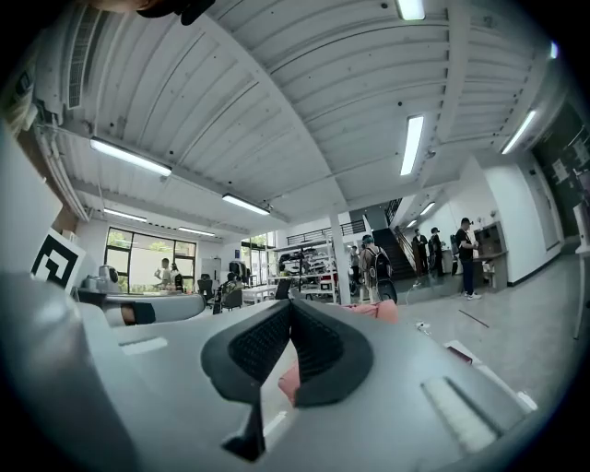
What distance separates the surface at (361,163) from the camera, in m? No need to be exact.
About 2.3 meters.
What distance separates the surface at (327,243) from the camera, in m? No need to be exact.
About 3.3 meters.
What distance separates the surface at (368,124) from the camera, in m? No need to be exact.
About 1.5 meters.
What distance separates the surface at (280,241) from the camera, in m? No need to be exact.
About 4.8 meters.
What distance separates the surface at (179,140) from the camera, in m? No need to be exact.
About 1.4 meters.
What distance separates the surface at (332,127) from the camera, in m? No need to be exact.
About 1.6 meters.
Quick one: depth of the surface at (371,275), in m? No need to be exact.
About 2.0 meters.
